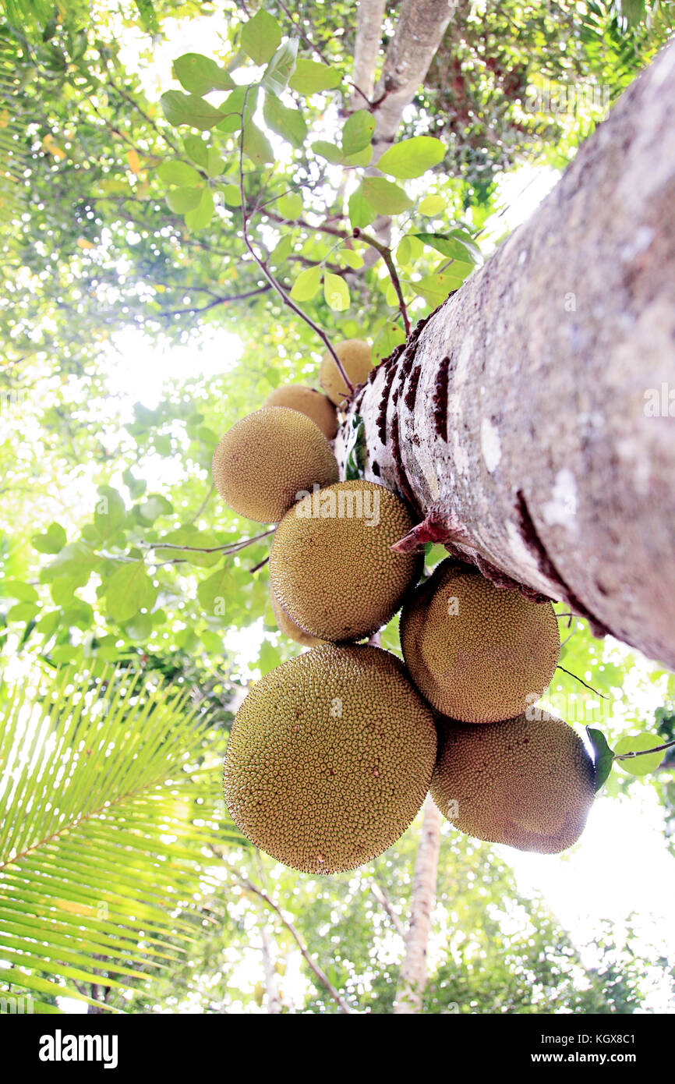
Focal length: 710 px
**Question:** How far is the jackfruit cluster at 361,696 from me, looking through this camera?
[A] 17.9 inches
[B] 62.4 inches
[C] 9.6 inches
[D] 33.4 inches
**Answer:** D

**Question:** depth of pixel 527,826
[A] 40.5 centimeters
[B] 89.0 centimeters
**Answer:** B

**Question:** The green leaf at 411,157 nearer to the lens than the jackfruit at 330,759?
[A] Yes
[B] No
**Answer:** B

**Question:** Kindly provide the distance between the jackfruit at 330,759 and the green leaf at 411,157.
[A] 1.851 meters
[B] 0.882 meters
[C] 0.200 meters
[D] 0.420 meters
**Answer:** B

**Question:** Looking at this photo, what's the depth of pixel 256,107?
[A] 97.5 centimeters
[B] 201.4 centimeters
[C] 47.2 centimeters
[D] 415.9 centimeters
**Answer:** A

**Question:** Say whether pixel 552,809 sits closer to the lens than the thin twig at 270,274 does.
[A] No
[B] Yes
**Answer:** B

